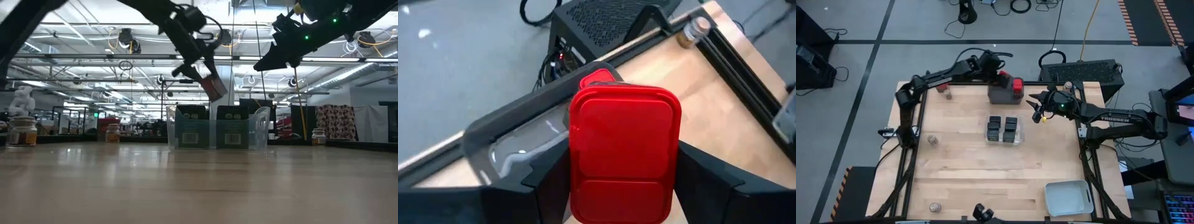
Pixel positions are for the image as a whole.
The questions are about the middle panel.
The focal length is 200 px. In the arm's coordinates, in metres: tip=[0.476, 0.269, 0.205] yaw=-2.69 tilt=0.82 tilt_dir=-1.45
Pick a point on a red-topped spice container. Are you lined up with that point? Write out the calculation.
Red-topped spice container: at (623, 155)
Where the gripper would land, going straight down: (617, 149)
Offset right in the picture: about -0.008 m, after correcting for the viewing angle (in raw pixels, the point is right of the landing spot)
Offset up in the picture: about -0.009 m
Picture right, in the arm's axes = (cos(yaw), sin(yaw)) = (cos(-2.69), sin(-2.69)) = (-0.900, -0.436)
Picture up, in the arm's axes = (-sin(yaw), cos(yaw)) = (0.436, -0.900)
Move = offset right * picture right + offset up * picture up = -0.008 * (-0.900, -0.436) + (-0.009) * (0.436, -0.900) = (0.003, 0.012) m
New position = tip + move = (0.476, 0.269) + (0.003, 0.012) = (0.479, 0.281) m
Length of the move = sqrt(0.003^2 + 0.012^2) = 0.012 m
Lined up (within 0.02 m)? 0.012 < 0.02, so yes
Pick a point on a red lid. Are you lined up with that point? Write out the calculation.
Red lid: at (623, 124)
Where the gripper would land, going straight down: (617, 149)
Offset right in the picture: about -0.010 m, after correcting for the viewing angle (in raw pixels, the point is right of the landing spot)
Offset up in the picture: about 0.002 m
Picture right, in the arm's axes = (cos(yaw), sin(yaw)) = (cos(-2.69), sin(-2.69)) = (-0.900, -0.436)
Picture up, in the arm's axes = (-sin(yaw), cos(yaw)) = (0.436, -0.900)
Move = offset right * picture right + offset up * picture up = -0.010 * (-0.900, -0.436) + 0.002 * (0.436, -0.900) = (0.010, 0.003) m
New position = tip + move = (0.476, 0.269) + (0.010, 0.003) = (0.486, 0.272) m
Length of the move = sqrt(0.010^2 + 0.003^2) = 0.010 m
Lined up (within 0.02 m)? 0.010 < 0.02, so yes
